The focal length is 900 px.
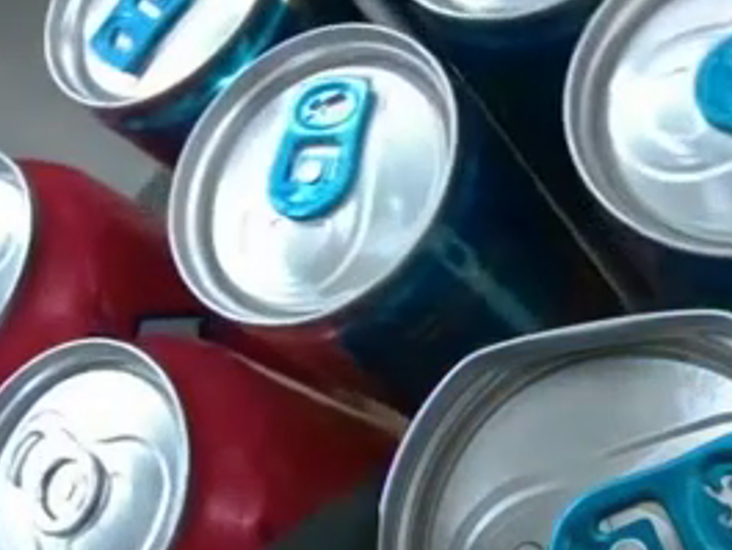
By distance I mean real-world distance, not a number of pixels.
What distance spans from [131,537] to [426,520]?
77mm

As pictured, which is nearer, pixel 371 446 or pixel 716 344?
pixel 716 344

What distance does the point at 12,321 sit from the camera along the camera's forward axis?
0.19m

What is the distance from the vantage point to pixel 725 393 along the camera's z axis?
0.277 ft

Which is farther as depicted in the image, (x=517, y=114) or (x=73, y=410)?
(x=73, y=410)

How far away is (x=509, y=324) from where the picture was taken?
14.9cm

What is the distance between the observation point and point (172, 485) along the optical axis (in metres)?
0.15

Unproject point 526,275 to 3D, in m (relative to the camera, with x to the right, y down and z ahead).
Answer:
(0.027, 0.000, 0.149)

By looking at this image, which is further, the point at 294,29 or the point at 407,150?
the point at 294,29

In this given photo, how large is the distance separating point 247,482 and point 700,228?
0.09 m

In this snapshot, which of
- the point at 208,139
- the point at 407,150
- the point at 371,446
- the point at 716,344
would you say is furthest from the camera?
the point at 371,446

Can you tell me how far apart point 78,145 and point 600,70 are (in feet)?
6.14

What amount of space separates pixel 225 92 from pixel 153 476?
6.4cm

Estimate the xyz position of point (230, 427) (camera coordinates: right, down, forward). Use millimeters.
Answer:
(-22, 26, 159)

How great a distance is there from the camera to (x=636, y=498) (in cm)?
8.3

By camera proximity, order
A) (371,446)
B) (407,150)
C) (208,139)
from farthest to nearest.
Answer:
(371,446) → (208,139) → (407,150)

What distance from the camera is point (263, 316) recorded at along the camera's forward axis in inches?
5.50

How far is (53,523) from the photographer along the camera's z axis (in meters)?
0.16

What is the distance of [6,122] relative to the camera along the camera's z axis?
6.668ft

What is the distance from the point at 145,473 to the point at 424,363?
0.05 m

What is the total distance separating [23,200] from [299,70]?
7.4 centimetres

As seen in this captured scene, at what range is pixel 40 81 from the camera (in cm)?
202.7

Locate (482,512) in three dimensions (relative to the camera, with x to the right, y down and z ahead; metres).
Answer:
(0.012, 0.024, 0.088)
